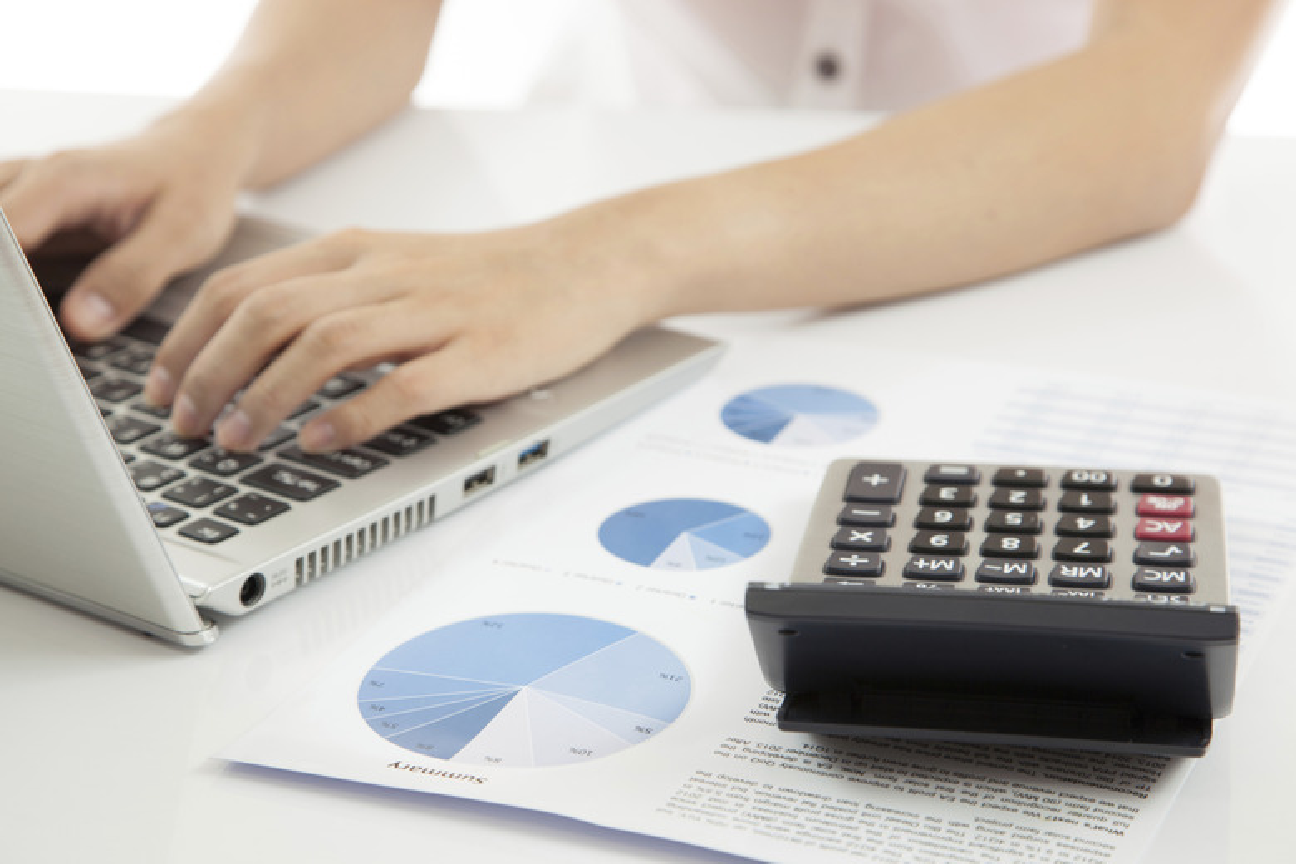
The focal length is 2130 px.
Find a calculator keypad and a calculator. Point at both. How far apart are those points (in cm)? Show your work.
Calculator keypad: at (1017, 530), depth ≈ 50.3 cm
Calculator: at (1006, 608), depth ≈ 44.3 cm
Difference in the image plane ≈ 1.9 cm
Depth difference = 50.3 − 44.3 = 6.0 cm
Distance = √(difference in the image plane² + depth difference²) = √(1.9² + 6.0²) = 6.3 cm
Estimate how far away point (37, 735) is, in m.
0.481
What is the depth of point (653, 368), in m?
0.638
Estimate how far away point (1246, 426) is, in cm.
59.9
